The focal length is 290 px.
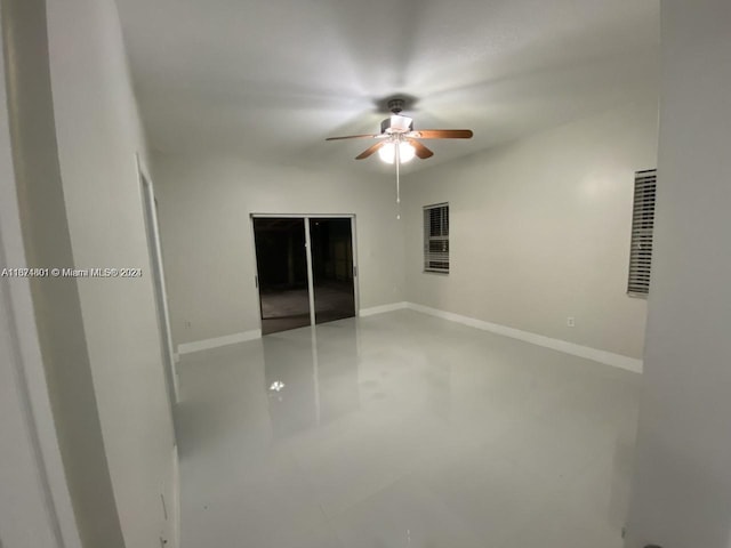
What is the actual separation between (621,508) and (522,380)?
4.52 ft

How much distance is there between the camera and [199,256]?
4.00 metres

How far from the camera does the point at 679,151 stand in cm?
70

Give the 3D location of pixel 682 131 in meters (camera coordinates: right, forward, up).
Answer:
(0.76, 0.70, 0.34)

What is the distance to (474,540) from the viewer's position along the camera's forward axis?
1.40 m

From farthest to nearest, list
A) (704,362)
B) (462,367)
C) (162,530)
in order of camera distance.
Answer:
(462,367) → (162,530) → (704,362)

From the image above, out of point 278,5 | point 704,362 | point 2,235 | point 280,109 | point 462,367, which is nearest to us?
point 2,235

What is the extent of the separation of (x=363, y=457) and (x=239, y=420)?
1126 millimetres

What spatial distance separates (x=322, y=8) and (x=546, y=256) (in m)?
3.45

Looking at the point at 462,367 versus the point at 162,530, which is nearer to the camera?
the point at 162,530

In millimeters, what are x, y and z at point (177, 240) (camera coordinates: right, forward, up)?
(-2494, 3846, 447)

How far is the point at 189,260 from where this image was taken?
155 inches

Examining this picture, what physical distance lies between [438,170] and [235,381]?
14.1ft

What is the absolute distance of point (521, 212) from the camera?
382 cm

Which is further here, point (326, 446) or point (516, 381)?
point (516, 381)

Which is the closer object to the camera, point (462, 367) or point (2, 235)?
point (2, 235)

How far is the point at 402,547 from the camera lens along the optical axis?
4.53 feet

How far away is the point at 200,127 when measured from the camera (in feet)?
9.70

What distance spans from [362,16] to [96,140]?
1.50 meters

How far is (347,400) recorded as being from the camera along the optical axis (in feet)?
8.66

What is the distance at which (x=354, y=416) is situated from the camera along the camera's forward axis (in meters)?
2.39

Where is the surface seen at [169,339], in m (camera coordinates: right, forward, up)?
(-1.70, 2.51, -0.57)

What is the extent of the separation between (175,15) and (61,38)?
1326 mm
